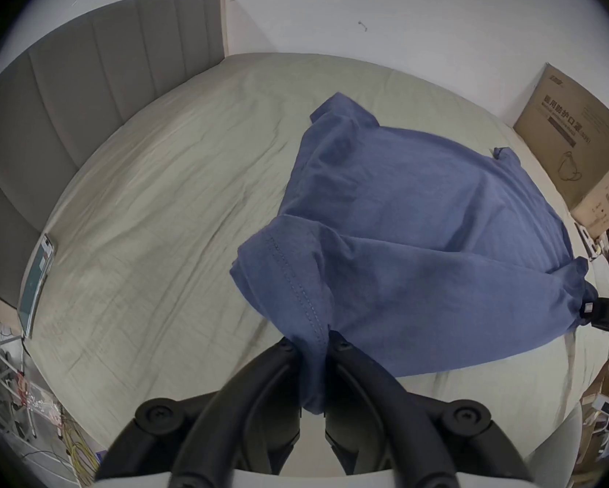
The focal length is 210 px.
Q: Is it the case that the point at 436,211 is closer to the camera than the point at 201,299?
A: No.
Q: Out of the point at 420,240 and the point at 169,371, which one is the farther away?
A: The point at 420,240.
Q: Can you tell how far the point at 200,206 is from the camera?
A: ~20.2 centimetres.
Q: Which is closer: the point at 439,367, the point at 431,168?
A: The point at 439,367.
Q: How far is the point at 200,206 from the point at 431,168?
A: ~30.8 centimetres.
